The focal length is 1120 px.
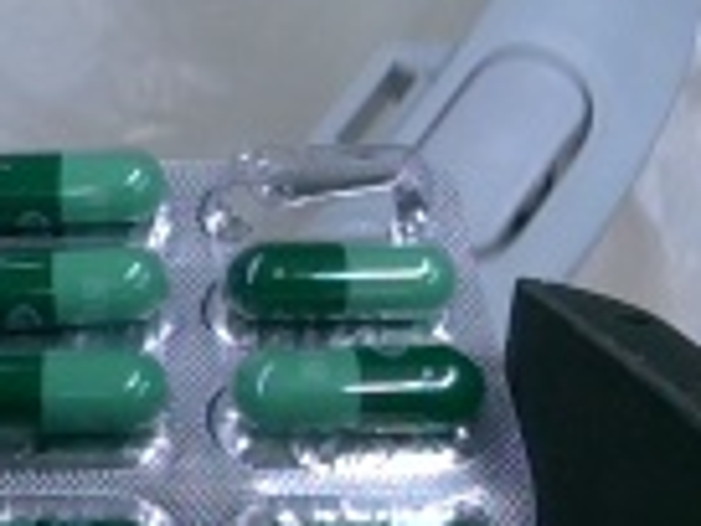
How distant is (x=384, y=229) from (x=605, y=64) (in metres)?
0.116

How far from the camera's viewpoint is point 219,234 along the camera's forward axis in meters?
0.096

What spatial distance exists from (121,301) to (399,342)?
0.023 metres

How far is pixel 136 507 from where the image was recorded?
0.084m

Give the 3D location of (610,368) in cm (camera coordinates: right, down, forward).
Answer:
(1.8, 0.8, 8.8)

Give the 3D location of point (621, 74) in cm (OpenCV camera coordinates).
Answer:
(4.4, -3.2, 20.5)

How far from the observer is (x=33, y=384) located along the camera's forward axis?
3.24 inches

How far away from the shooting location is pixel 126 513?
0.273 ft

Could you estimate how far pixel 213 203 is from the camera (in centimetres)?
9.7

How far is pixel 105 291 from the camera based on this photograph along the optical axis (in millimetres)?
88

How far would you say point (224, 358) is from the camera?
0.298ft

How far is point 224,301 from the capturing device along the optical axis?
0.305 feet

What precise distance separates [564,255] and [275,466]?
11.2cm

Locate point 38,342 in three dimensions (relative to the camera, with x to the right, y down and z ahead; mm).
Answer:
(-25, 6, 87)

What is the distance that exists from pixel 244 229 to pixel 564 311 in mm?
26

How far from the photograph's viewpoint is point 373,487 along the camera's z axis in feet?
0.292
